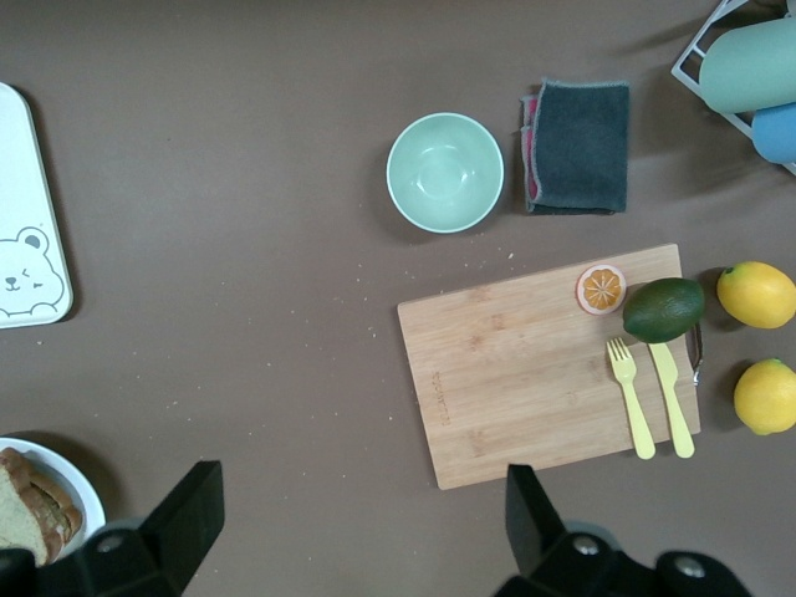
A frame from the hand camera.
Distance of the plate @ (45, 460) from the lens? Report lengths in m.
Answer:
0.568 meters
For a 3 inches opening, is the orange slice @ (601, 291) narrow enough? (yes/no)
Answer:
yes
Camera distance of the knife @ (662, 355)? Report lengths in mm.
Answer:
562 millimeters
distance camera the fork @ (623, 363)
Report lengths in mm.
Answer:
556 millimeters
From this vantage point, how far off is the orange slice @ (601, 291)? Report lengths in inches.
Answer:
21.6 inches
